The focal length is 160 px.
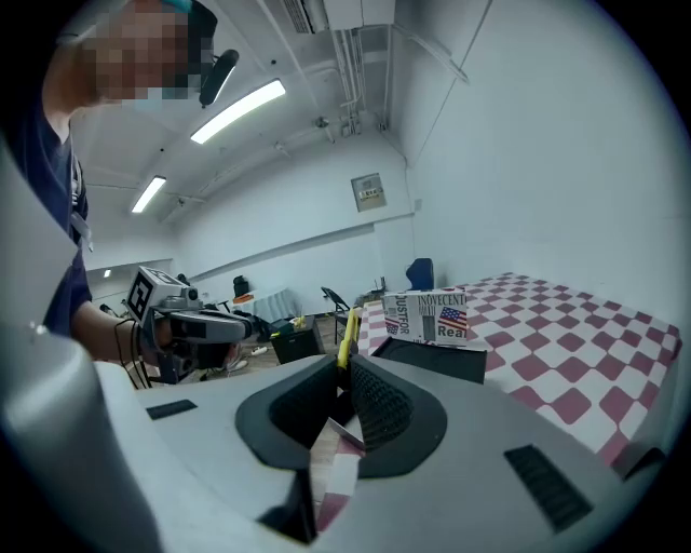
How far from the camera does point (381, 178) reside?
7.784 feet

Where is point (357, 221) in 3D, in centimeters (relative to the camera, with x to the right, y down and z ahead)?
(18.8, -86.8, 256.4)

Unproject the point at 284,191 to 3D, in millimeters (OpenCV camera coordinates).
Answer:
(-1079, -1463, 2564)

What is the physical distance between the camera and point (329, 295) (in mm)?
1785

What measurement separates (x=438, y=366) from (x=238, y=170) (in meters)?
3.685

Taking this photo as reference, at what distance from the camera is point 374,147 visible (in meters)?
2.267

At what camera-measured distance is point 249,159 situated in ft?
7.225

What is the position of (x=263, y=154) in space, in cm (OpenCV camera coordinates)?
(-139.9, -205.0, 222.6)

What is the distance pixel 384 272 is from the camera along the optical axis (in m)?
2.699

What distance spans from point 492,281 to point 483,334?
59.1 cm

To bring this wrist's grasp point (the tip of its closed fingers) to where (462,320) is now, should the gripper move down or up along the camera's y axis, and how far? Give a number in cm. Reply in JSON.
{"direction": "down", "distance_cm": 7.0}

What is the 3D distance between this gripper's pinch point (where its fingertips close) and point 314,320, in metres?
1.766

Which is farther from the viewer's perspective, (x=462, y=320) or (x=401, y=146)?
(x=401, y=146)

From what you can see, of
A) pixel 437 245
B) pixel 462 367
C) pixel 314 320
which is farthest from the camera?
pixel 437 245

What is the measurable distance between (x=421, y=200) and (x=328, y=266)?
1813 mm

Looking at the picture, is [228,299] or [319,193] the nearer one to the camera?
[319,193]

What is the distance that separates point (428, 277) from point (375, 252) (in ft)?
3.425

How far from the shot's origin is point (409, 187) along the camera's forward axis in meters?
2.324

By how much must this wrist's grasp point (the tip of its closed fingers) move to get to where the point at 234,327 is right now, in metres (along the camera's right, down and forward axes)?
(-0.129, 0.011, 0.065)

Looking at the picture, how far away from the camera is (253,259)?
2952 mm

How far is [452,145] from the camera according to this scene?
1.004m

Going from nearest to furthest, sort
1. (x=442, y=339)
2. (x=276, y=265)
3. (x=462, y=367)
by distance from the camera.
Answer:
(x=462, y=367) → (x=442, y=339) → (x=276, y=265)

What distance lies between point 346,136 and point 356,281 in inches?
98.81

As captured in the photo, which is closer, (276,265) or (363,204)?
(363,204)

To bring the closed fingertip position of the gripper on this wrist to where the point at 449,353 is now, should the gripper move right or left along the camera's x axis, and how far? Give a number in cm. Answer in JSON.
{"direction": "right", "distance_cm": 23.7}

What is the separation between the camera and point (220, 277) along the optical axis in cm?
314.4

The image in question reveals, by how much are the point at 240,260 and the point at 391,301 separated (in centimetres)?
342.3
